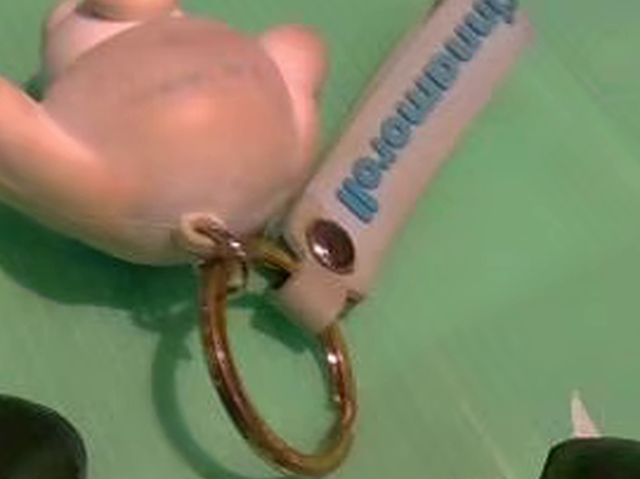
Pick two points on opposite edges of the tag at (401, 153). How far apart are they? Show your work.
Real size ≈ 1.4 cm
Endpoints: (351, 121), (434, 174)
Size in the image = √((434 − 351)² + (174 − 121)²) = 98 px
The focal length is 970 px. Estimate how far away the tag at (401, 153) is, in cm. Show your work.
Depth = focal length × real size / size in the image = 970 × 1.4 / 98 = 13.9 cm
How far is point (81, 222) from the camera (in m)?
0.117
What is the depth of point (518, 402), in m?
0.135
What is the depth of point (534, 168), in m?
0.153
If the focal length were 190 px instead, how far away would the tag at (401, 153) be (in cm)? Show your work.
Depth = focal length × real size / size in the image = 190 × 1.4 / 98 = 2.7 cm
